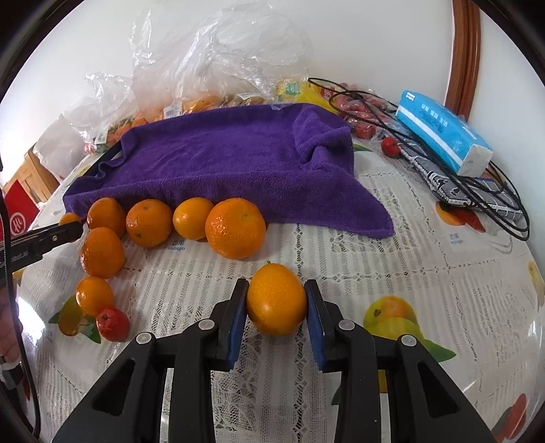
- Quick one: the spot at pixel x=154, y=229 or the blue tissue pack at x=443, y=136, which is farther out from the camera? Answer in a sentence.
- Ranking the blue tissue pack at x=443, y=136 and the spot at pixel x=154, y=229 by depth, the farther comes out as the blue tissue pack at x=443, y=136.
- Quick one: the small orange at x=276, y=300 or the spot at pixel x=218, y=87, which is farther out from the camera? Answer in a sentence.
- Ranking the spot at pixel x=218, y=87 and the small orange at x=276, y=300 by depth, the farther comes out as the spot at pixel x=218, y=87.
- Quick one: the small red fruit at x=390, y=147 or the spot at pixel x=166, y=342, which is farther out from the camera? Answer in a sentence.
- Ranking the spot at pixel x=166, y=342 and the small red fruit at x=390, y=147 by depth, the farther comes out as the small red fruit at x=390, y=147.
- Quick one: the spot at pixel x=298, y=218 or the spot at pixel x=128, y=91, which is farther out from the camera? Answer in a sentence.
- Ranking the spot at pixel x=128, y=91 and the spot at pixel x=298, y=218 by depth, the farther comes out as the spot at pixel x=128, y=91.
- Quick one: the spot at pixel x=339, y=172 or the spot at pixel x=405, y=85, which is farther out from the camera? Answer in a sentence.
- Ranking the spot at pixel x=405, y=85 and the spot at pixel x=339, y=172 by depth, the farther comes out as the spot at pixel x=405, y=85.
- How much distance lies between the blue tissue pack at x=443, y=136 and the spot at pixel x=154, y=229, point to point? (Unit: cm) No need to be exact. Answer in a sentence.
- Measured point to point, the blue tissue pack at x=443, y=136 and the spot at pixel x=154, y=229 are 35 centimeters apart.
